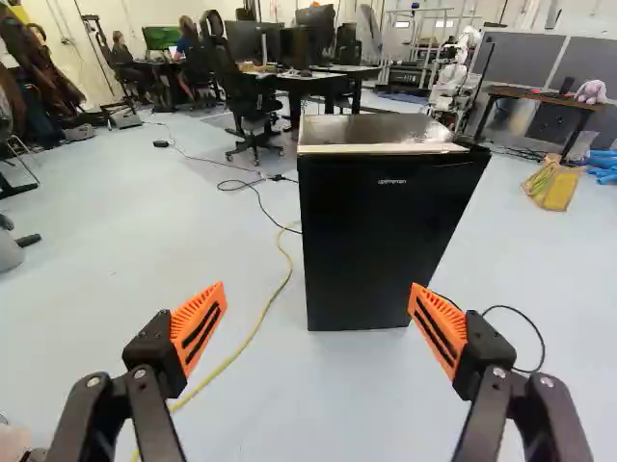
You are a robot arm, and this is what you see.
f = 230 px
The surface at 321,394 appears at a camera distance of 0.828 m.
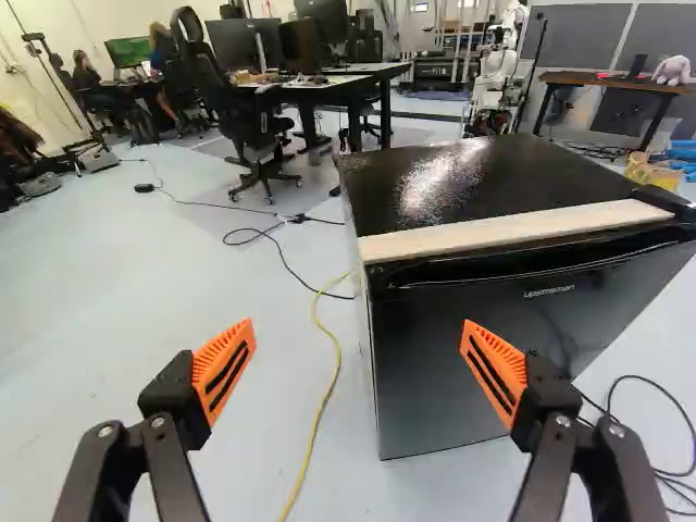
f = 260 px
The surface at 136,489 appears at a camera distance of 0.763 m.
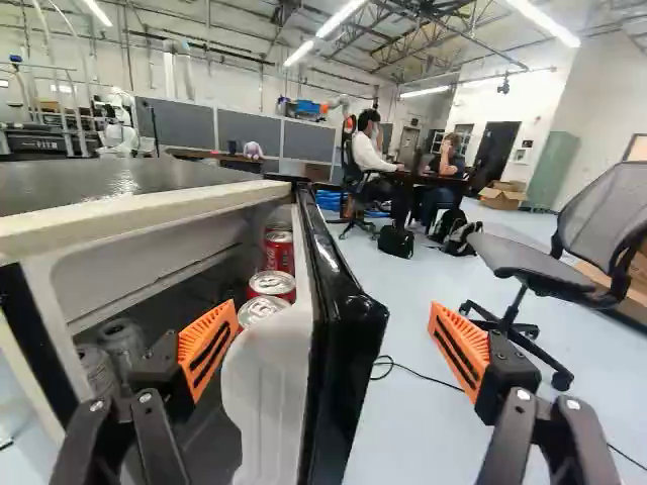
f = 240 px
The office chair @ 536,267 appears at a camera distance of 0.994 m.
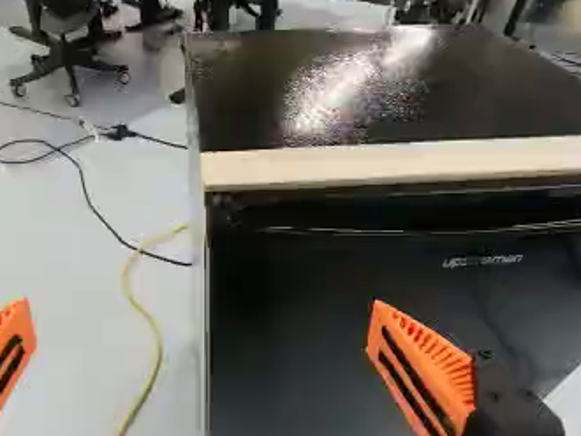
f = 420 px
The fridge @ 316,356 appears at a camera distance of 0.447 m.
